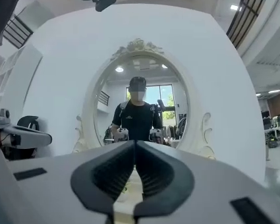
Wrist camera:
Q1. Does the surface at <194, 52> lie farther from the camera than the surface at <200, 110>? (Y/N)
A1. Y

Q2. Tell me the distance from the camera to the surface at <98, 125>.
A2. approximately 0.496 m

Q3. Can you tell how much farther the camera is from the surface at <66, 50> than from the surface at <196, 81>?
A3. approximately 0.259 m

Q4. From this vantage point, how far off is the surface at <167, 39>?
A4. approximately 0.499 m

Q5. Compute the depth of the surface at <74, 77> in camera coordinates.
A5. approximately 0.559 m

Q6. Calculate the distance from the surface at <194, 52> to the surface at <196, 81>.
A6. approximately 0.198 m

